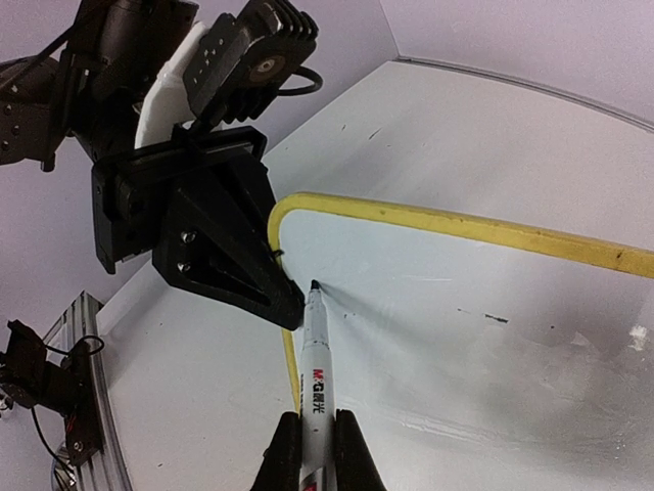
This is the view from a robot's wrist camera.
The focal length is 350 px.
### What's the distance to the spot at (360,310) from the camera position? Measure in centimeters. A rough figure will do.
approximately 13 centimeters

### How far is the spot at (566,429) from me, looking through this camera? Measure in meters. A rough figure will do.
approximately 0.09 meters

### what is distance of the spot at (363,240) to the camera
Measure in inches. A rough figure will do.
approximately 5 inches

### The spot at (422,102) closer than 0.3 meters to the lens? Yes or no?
no

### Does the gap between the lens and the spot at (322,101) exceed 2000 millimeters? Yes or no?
no

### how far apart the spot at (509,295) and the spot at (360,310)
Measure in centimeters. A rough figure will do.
approximately 6 centimeters

